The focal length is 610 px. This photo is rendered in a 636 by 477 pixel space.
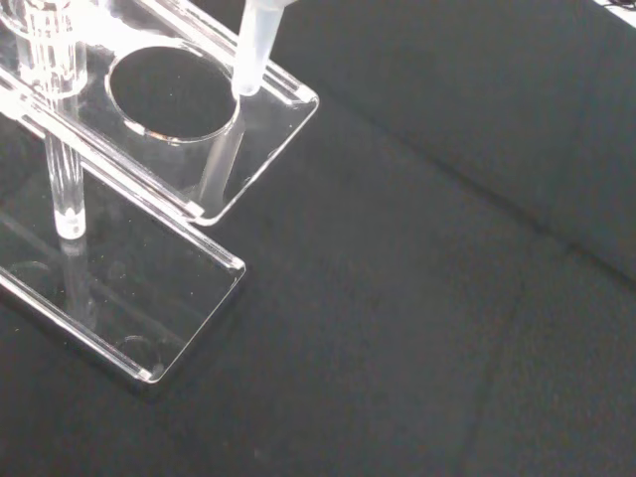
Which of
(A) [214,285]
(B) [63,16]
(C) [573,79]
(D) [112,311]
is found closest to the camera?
(B) [63,16]

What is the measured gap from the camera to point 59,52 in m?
0.211

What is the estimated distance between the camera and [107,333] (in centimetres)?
35.6

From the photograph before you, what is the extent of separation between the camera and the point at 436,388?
0.407m

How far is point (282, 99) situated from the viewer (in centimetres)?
23.7

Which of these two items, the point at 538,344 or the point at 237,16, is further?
the point at 237,16

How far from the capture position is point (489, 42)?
0.588 metres

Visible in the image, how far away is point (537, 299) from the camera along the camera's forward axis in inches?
18.40

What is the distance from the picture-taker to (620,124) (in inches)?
23.39

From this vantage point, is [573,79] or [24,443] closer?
[24,443]

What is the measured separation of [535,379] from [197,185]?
0.322 metres

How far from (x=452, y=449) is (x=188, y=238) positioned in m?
0.219

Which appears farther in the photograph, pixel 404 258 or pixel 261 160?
pixel 404 258

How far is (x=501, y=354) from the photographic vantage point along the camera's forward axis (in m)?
0.435

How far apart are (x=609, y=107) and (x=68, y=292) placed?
52.0cm

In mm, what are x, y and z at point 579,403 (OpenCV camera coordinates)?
(185, 118, 438)

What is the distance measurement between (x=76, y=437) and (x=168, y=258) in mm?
116

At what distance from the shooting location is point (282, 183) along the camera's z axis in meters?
0.442

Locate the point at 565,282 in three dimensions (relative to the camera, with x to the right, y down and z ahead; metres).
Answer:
(0.194, 0.034, 0.483)

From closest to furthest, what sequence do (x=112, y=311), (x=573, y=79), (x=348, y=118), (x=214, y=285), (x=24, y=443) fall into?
(x=24, y=443)
(x=112, y=311)
(x=214, y=285)
(x=348, y=118)
(x=573, y=79)

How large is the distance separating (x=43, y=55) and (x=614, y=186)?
1.629ft

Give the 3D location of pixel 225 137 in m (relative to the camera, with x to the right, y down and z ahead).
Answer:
(-0.035, -0.037, 0.220)

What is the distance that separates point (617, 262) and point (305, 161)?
0.905ft
